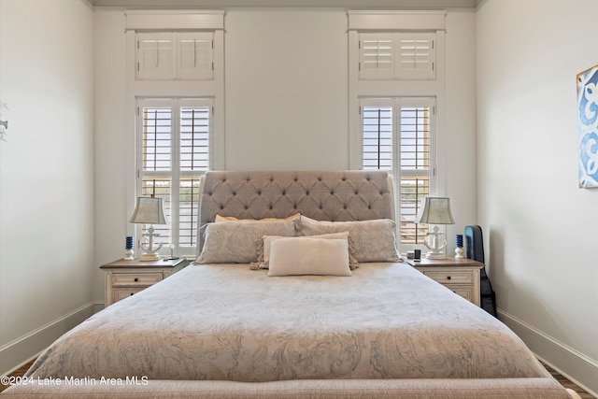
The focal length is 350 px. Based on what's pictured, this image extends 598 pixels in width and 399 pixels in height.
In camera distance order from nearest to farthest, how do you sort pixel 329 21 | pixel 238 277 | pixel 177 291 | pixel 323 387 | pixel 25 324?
pixel 323 387 → pixel 177 291 → pixel 238 277 → pixel 25 324 → pixel 329 21

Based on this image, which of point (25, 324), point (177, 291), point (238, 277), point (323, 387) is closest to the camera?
point (323, 387)

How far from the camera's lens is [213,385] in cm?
119

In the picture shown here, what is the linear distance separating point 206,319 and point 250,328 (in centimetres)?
22

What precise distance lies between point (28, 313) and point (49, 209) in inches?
32.2

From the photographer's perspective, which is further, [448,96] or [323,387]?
[448,96]

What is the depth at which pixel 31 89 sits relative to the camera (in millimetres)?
2723

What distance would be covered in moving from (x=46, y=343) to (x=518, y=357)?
3334 mm

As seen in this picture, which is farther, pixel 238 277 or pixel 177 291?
pixel 238 277

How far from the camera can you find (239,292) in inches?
73.6

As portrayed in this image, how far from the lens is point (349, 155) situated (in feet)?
11.3

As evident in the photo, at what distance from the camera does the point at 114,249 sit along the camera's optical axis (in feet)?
11.4

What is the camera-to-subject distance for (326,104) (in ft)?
11.3

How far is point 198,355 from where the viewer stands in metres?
1.26

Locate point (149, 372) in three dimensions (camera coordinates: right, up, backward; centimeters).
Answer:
(-54, -62, -126)

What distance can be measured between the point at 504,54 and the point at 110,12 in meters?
3.73

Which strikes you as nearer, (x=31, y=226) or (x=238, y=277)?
(x=238, y=277)

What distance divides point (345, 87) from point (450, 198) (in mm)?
1518

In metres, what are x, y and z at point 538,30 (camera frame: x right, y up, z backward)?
(1.81, 1.28, -2.66)

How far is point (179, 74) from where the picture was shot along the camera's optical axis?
3453mm

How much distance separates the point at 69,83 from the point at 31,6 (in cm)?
63

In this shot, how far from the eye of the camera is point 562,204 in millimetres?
2428

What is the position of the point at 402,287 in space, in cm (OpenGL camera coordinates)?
(57, -49, -195)
